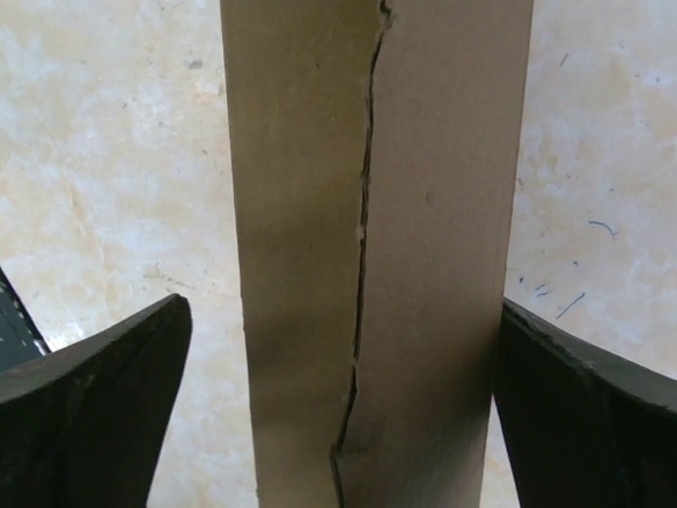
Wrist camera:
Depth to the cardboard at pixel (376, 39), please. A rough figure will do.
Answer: 3 in
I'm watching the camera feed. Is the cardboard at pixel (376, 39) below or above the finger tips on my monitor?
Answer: above
